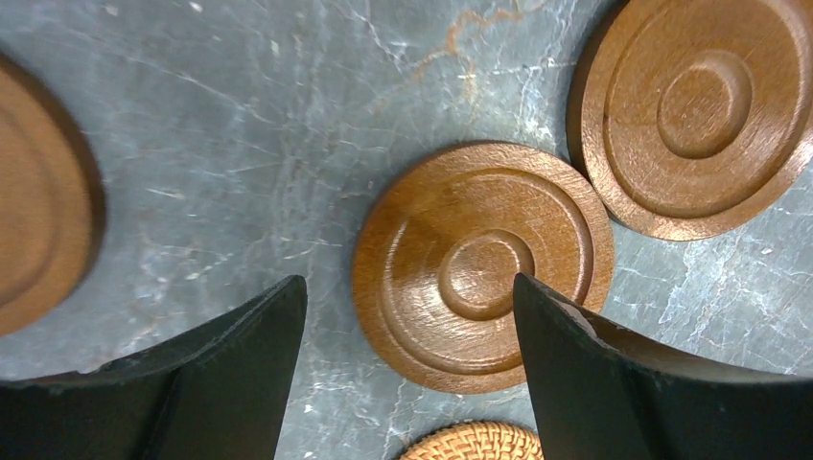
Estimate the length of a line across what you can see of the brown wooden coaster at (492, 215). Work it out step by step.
Physical size ≈ 10.8 cm
Edges: (380, 355), (576, 172)
Size in the image = √((576 - 380)² + (355 - 172)²) = 268 px
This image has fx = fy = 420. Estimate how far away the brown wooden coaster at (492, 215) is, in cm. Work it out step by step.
Depth = focal length × physical size / size in the image = 420 × 10.8 / 268 = 16.9 cm
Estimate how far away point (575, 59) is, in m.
0.158
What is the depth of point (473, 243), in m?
0.166
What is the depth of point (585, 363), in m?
0.087
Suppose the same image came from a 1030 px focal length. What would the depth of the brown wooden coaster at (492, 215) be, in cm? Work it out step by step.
Depth = focal length × physical size / size in the image = 1030 × 10.8 / 268 = 41.5 cm
